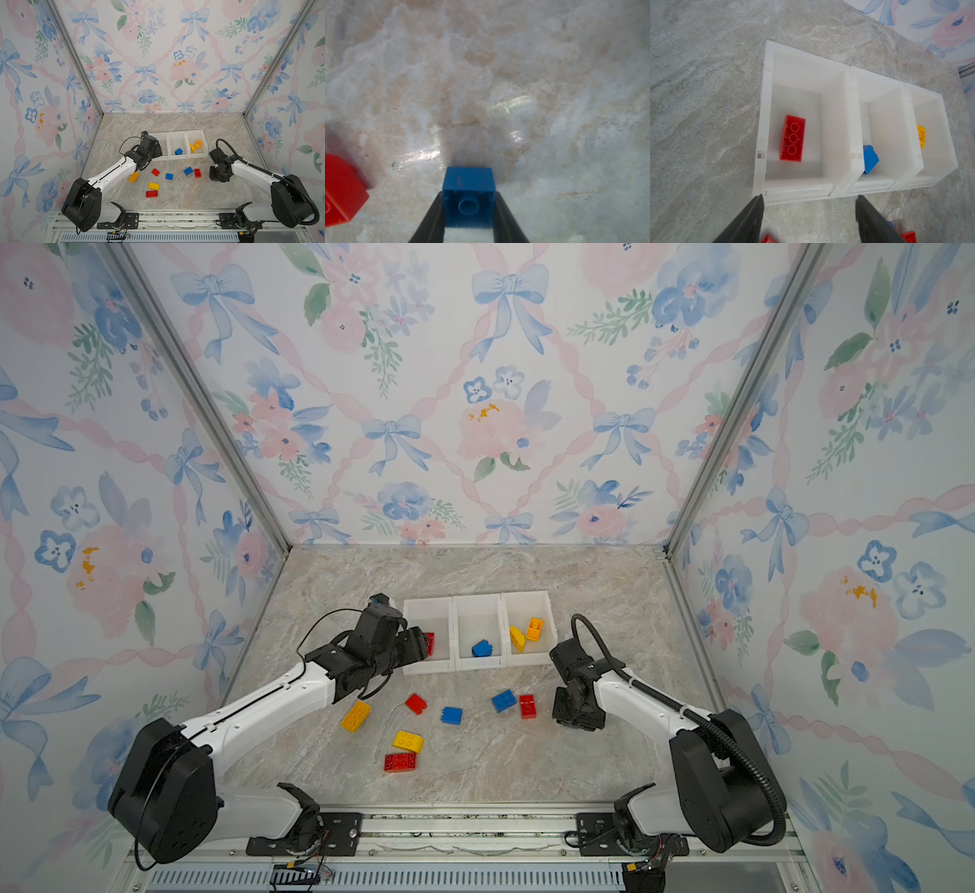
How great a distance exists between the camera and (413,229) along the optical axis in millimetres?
118

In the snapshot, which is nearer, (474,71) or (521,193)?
(474,71)

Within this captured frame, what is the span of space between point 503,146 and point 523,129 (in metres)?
0.018

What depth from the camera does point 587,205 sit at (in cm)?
12.3

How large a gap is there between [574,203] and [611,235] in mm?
52

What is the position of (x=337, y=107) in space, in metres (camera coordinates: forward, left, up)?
(0.078, 0.099, 0.009)

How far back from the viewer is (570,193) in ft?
0.385

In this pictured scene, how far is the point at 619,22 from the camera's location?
0.266ft

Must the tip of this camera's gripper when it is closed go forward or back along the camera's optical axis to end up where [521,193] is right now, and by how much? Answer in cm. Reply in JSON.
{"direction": "forward", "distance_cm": 2.0}

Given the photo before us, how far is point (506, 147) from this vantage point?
0.324 ft

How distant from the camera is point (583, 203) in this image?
0.122 m

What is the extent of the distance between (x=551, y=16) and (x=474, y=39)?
42 millimetres

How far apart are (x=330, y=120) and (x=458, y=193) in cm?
9.9

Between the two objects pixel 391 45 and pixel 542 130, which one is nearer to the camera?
pixel 391 45

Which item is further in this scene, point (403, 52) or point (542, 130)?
point (542, 130)

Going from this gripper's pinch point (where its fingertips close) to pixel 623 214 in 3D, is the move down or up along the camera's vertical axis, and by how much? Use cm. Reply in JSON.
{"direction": "down", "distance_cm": 2.1}

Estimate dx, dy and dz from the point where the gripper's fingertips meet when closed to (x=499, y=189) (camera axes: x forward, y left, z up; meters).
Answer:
(0.017, -0.023, 0.000)

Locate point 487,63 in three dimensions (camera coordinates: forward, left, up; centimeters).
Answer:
(8.0, 0.1, 3.2)

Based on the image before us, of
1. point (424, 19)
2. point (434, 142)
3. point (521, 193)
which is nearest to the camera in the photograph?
point (424, 19)

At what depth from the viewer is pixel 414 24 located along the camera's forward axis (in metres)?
0.069

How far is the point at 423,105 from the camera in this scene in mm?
83

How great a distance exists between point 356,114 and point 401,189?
63mm

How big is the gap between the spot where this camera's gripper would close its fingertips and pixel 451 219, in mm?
15

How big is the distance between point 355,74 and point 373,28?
0.028m

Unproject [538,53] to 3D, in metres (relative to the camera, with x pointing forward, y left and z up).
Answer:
(0.081, -0.028, 0.036)

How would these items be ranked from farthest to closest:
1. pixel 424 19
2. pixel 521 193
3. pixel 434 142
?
1. pixel 521 193
2. pixel 434 142
3. pixel 424 19

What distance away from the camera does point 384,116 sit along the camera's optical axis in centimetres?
8.3
